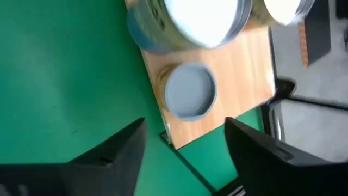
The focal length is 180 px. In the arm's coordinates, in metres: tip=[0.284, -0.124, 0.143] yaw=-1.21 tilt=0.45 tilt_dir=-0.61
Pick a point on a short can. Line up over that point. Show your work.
Short can: pixel (189, 97)
Where the gripper would land: (141, 100)
Gap right in the image: about 0.040 m
Gap up in the image: about 0.010 m
Image right, in the arm's axes = (cos(yaw), sin(yaw)) = (cos(-1.21), sin(-1.21)) = (0.353, -0.936)
Image up, in the arm's axes = (-sin(yaw), cos(yaw)) = (0.936, 0.353)
Move = gap right * image right + gap up * image up = 0.040 * (0.353, -0.936) + 0.010 * (0.936, 0.353) = (0.023, -0.034) m
New position = tip + move = (0.284, -0.124) + (0.023, -0.034) = (0.307, -0.158) m
Distance to move = sqrt(0.023^2 + (-0.034)^2) = 0.041 m
Already lined up (within 0.02 m)? 0.041 >= 0.02, so no
